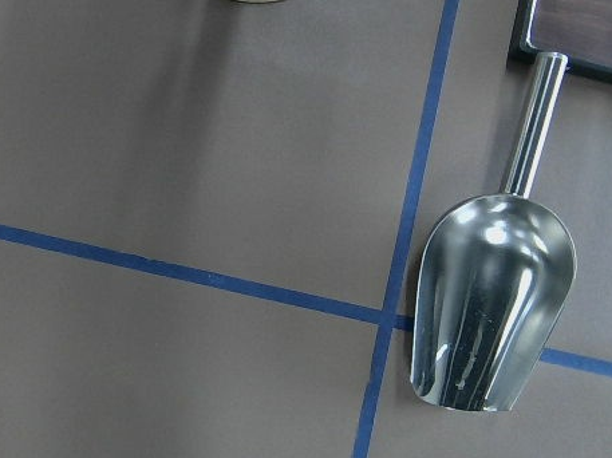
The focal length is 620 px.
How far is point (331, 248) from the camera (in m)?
0.433
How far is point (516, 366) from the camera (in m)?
0.408
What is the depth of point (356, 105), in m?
0.443
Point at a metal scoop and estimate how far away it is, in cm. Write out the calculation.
Pixel: (498, 257)
Edge pixels: (452, 210), (574, 260)
Apparent size = √((574 − 452)² + (260 − 210)²) = 132 px
Physical size ≈ 8.5 cm
Distance = focal length × physical size ÷ apparent size = 620 × 8.5 ÷ 132 = 39.9 cm
